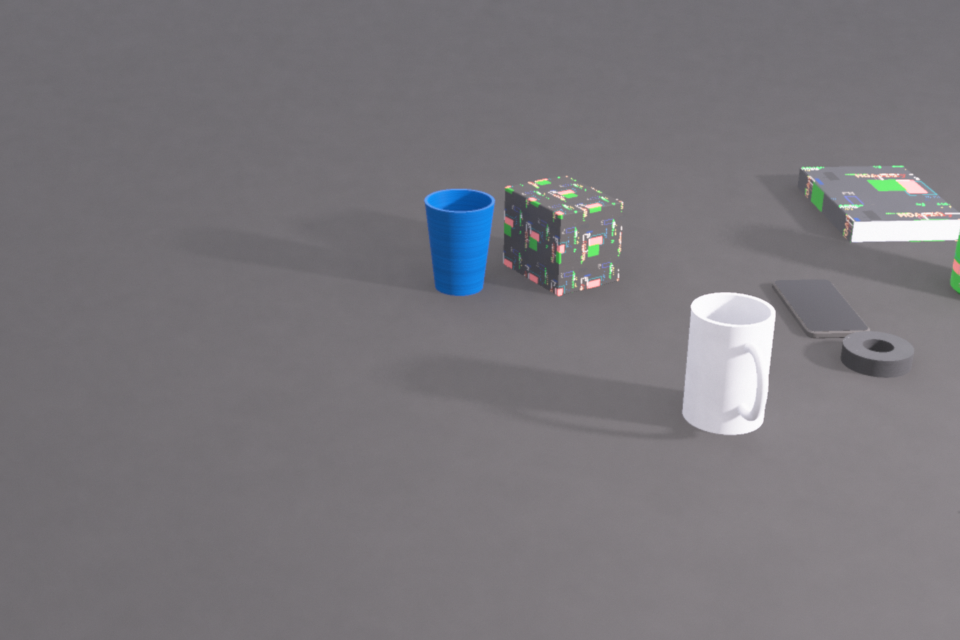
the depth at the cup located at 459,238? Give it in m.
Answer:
1.51
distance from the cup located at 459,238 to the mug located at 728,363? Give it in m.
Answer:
0.40
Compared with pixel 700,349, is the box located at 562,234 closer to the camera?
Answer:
no
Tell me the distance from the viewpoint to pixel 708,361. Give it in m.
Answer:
1.24
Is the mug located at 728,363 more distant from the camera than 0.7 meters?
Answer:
yes
